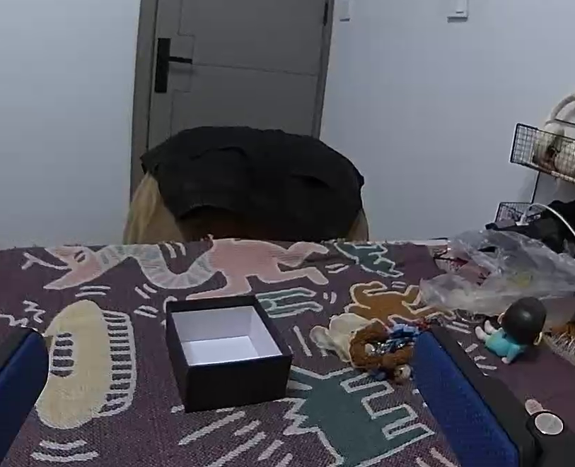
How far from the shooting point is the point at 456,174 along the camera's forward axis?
1309 mm

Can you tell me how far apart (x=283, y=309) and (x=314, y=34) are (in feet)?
5.510

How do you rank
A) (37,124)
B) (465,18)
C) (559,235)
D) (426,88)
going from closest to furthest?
(559,235)
(465,18)
(426,88)
(37,124)

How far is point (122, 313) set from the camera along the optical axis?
1.722 ft

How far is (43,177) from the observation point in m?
1.652

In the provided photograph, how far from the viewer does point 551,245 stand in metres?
0.796

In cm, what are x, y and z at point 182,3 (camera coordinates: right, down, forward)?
(-42.2, -96.5, 160.9)

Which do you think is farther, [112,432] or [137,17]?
[137,17]

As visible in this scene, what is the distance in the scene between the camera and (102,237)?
187.5cm

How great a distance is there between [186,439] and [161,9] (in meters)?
1.715

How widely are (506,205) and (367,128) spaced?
0.879 m

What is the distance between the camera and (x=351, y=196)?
38.42 inches

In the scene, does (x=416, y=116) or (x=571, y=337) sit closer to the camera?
(x=571, y=337)

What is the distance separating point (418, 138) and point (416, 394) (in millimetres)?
1170

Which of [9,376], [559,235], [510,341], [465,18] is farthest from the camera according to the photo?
[465,18]

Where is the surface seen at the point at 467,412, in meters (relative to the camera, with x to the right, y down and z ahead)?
(0.043, 0.042, 0.091)

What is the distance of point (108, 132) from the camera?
170.5 cm

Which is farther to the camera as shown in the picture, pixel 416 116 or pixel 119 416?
pixel 416 116

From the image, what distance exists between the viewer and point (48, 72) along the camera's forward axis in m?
1.493

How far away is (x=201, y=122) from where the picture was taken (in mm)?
1858

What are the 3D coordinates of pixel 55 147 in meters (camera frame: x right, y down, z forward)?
(-0.975, -0.359, 1.629)

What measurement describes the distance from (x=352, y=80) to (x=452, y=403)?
1.859 meters

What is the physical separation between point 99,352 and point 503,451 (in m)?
0.461
